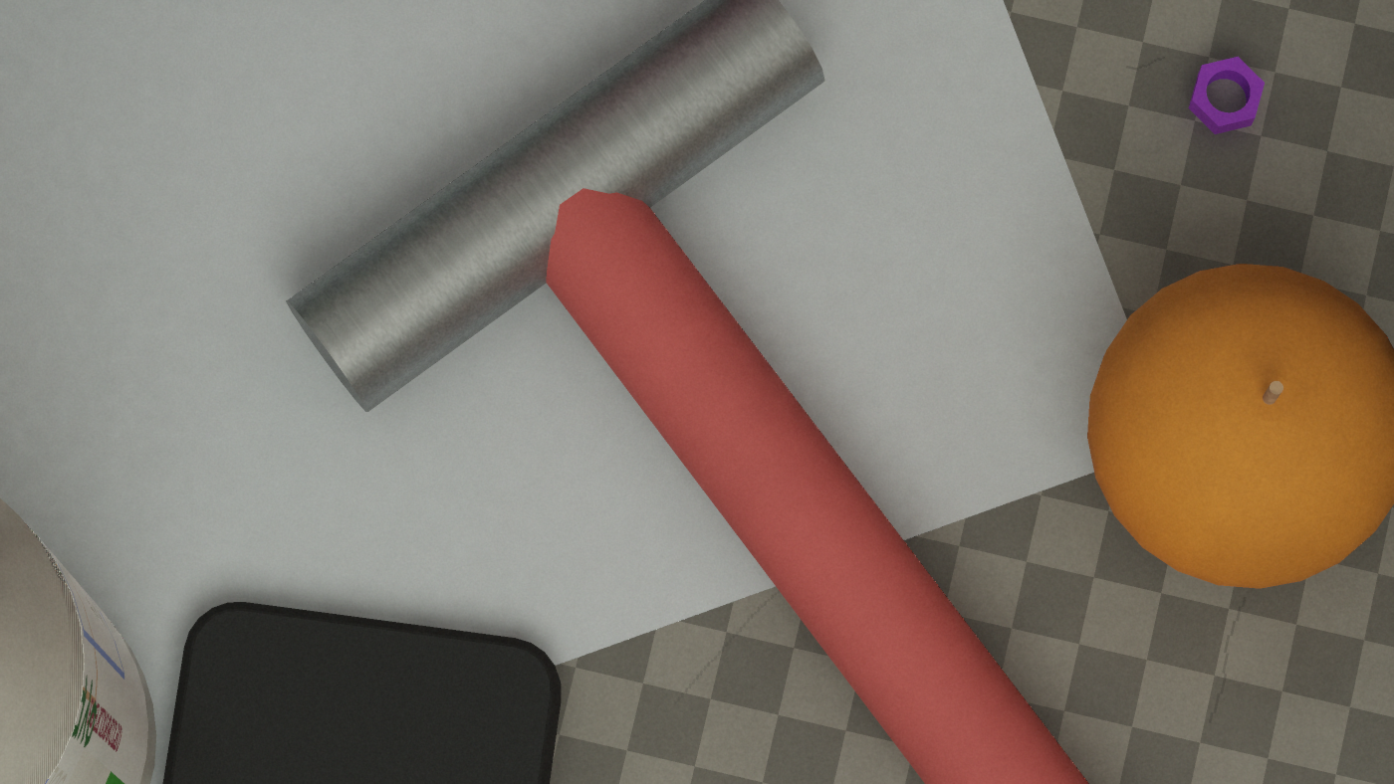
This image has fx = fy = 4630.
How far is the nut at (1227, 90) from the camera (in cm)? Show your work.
Physical span ≈ 1.6 cm
Edges: (1215, 134), (1237, 57)
Apparent span = √((1237 - 1215)² + (134 - 57)²) = 80 px
Depth = focal length × physical span / apparent span = 4630 × 1.6 / 80 = 92.6 cm
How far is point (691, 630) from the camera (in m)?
0.90
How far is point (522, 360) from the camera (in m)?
0.91
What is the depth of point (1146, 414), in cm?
85.4
